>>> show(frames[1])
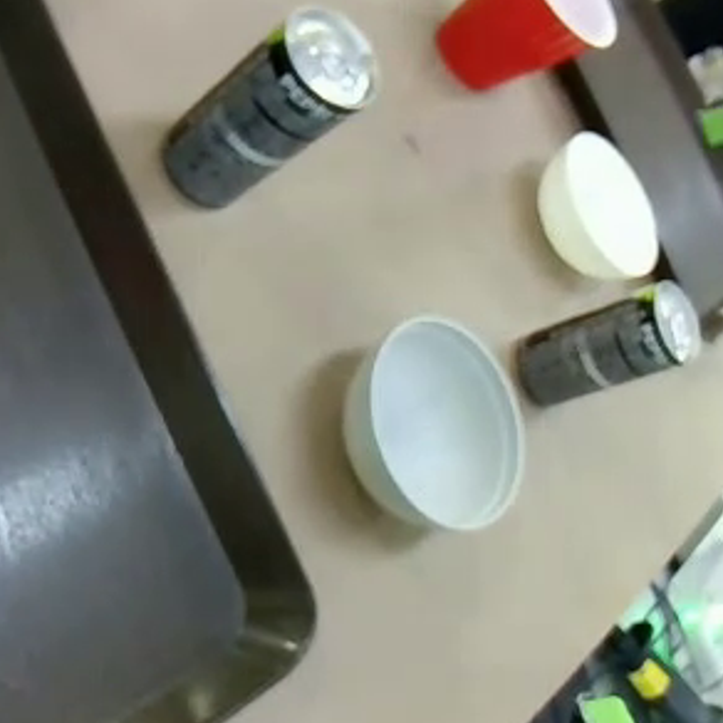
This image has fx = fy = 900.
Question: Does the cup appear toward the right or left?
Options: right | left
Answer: right

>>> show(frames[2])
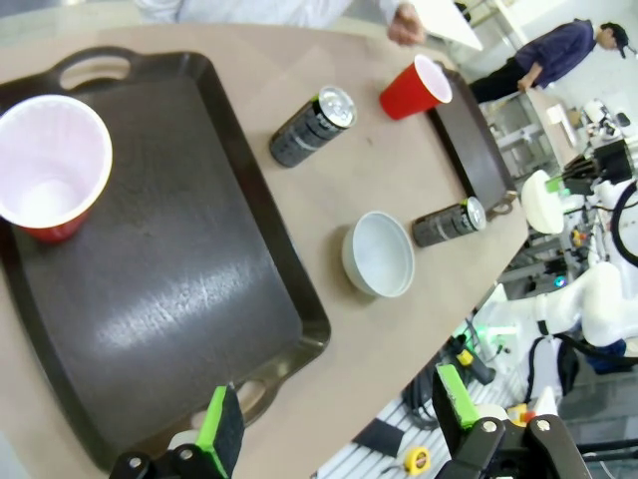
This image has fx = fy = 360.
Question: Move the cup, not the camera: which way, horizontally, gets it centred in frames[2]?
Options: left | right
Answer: left

